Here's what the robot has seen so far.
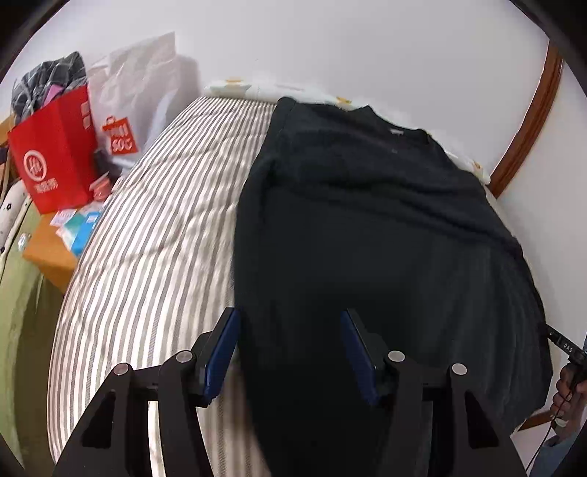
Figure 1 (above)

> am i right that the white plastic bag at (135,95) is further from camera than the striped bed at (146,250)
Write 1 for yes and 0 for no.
1
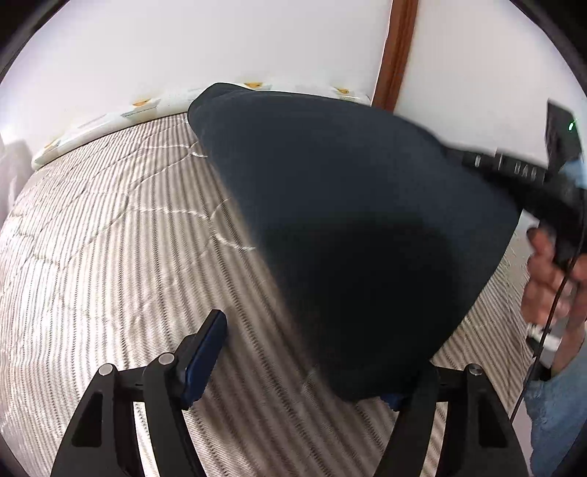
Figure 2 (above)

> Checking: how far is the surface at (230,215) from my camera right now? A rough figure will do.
7 inches.
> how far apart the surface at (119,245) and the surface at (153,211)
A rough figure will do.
2 inches.
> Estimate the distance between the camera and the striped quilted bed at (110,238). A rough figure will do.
6 inches.
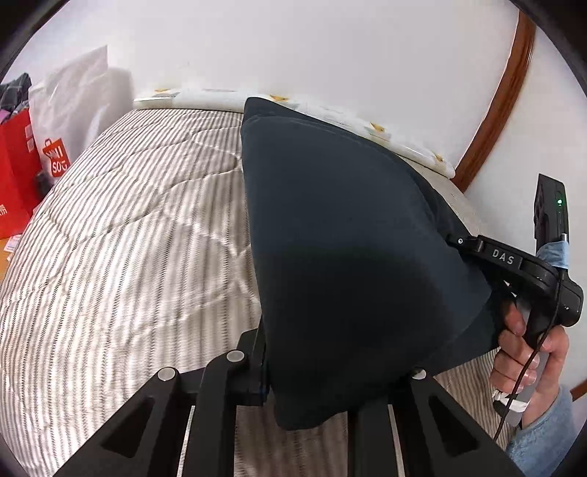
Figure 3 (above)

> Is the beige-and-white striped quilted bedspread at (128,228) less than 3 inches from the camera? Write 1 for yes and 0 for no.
0
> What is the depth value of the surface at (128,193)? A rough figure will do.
7 inches.
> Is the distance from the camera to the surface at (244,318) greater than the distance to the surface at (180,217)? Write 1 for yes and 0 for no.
0
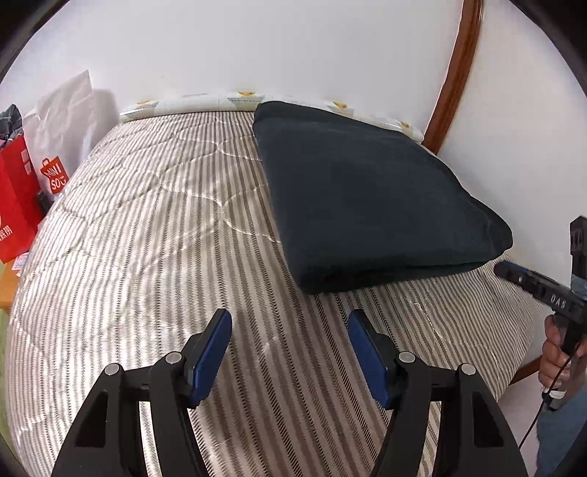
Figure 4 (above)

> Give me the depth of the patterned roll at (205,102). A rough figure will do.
16 inches.
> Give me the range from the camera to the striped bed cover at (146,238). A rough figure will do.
6 inches.
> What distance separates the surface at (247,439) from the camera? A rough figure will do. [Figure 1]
3 inches.
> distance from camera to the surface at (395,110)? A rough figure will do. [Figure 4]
22 inches.
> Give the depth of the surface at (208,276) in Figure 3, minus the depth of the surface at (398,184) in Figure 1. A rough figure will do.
-4 inches.
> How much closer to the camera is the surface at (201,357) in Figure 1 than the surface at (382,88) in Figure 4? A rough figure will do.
17 inches.
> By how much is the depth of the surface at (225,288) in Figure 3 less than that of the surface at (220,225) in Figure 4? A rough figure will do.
2 inches.
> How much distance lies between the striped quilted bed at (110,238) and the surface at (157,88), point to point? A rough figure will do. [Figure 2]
15 inches.
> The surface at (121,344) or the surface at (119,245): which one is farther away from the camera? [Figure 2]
The surface at (119,245).
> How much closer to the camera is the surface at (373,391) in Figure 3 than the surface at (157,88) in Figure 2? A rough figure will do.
10 inches.
